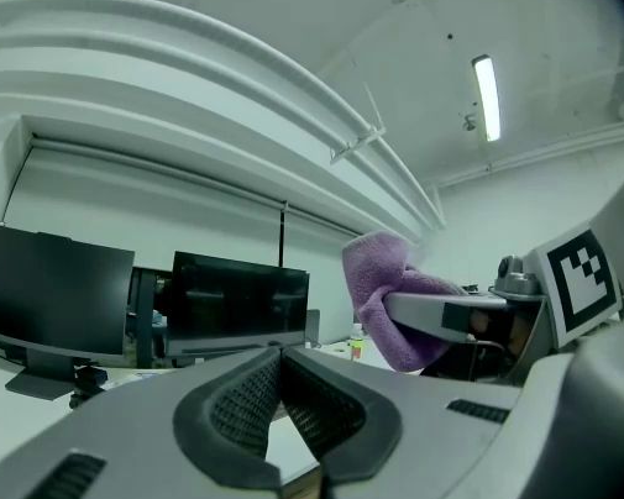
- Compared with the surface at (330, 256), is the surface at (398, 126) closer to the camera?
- no
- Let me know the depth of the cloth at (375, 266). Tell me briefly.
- Maybe 0.19m.
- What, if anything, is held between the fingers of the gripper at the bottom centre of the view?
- Nothing appears to be held, as its black fingertips are together with no object between them.
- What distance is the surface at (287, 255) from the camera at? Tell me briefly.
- Somewhere near 1.46m.
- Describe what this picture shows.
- A wrist-camera view of a white room shows a gripper in the foreground, another gripper with a purple cloth and a black-and-white marker on the right, and dark monitors on the left.
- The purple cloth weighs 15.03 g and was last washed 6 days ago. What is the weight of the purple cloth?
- The purple cloth weighs 15.03 g.
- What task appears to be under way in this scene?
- Handling a cloth with grippers
